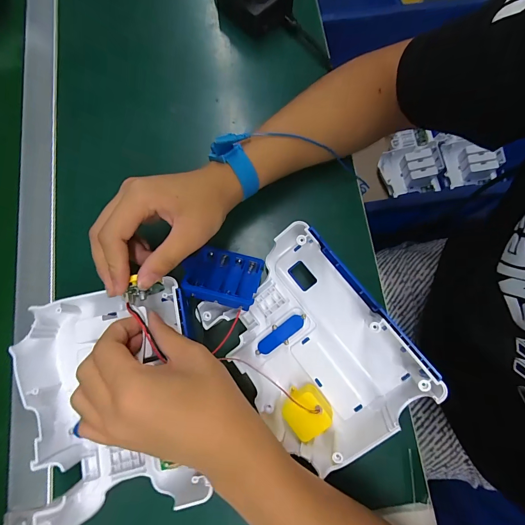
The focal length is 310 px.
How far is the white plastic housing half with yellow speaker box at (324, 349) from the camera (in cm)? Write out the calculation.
Edge pixels: (290, 223), (441, 402)
Physical span ≈ 21.5 cm
Apparent span = √((441 − 290)² + (402 − 223)²) = 234 px
Distance from the camera = focal length × physical span / apparent span = 310 × 21.5 / 234 = 28.5 cm
